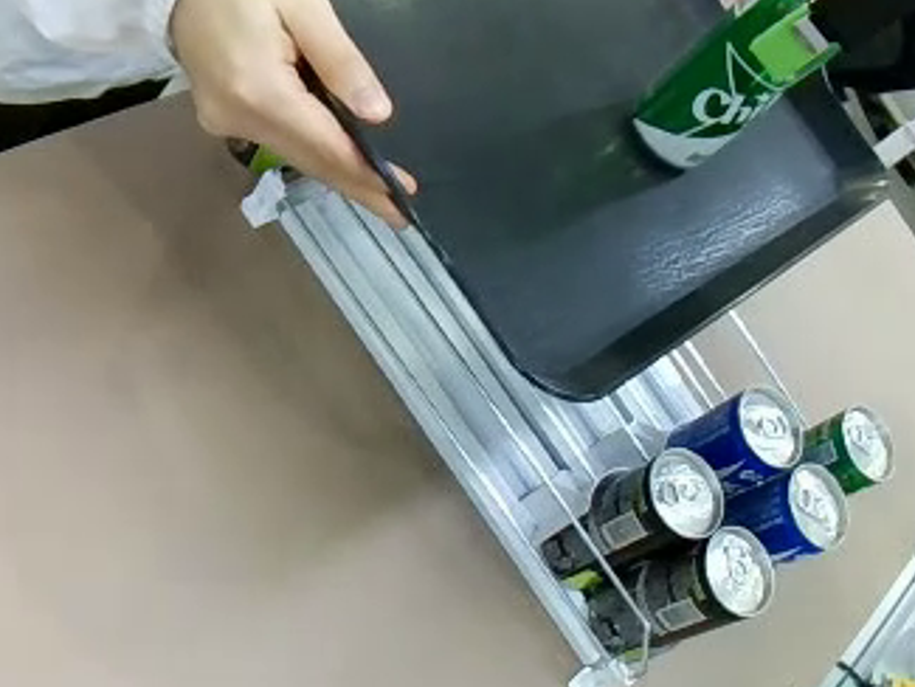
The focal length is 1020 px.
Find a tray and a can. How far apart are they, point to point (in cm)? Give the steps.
Tray: at (519, 9), depth ≈ 54.0 cm
Can: at (657, 505), depth ≈ 53.1 cm
Difference in the image plane ≈ 28.7 cm
Depth difference = 54.0 - 53.1 = 0.9 cm
Total distance = √(difference in the image plane² + depth difference²) = √(28.7² + 0.9²) = 28.7 cm
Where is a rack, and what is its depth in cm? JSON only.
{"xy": [525, 449], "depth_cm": 65.1}
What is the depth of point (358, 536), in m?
0.585
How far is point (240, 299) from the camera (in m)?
0.602
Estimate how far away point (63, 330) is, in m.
0.544
